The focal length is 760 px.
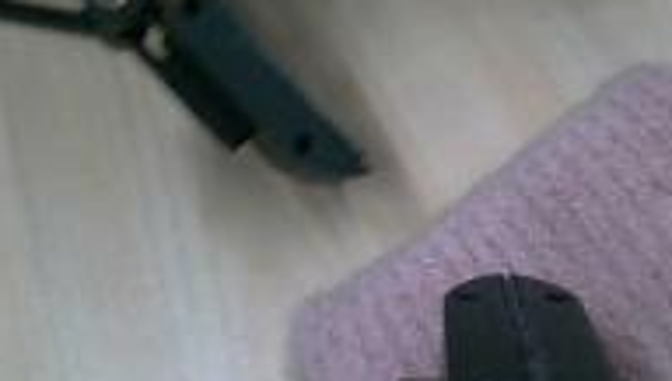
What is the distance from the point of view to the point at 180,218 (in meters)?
0.16

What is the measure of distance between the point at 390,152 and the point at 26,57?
10.0 cm

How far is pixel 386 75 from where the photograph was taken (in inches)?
6.41

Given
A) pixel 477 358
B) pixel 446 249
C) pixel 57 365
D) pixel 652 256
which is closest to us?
pixel 477 358

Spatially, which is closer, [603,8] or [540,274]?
[540,274]

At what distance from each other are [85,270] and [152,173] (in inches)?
0.96

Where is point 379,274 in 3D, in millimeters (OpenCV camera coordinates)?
(8, 15, 137)

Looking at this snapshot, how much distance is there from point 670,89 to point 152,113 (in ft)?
0.36

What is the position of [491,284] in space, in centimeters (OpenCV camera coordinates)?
(2.0, 1.2, 9.7)

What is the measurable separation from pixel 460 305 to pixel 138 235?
88mm

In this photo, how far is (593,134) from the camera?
5.48 inches

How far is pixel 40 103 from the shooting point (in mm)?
189

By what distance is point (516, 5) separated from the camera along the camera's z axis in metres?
0.16

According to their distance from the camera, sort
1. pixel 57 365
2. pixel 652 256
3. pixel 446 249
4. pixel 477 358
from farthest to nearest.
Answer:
pixel 57 365, pixel 446 249, pixel 652 256, pixel 477 358

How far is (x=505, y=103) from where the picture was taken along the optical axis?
0.493ft

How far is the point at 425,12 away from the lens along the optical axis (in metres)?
0.17

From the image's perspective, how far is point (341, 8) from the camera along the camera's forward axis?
0.580 feet

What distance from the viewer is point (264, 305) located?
0.14 m

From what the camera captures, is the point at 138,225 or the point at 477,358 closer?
the point at 477,358

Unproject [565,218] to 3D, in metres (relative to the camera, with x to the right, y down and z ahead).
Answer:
(0.037, 0.004, 0.120)

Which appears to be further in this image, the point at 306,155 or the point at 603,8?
the point at 603,8

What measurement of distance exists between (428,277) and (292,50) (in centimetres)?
7.2
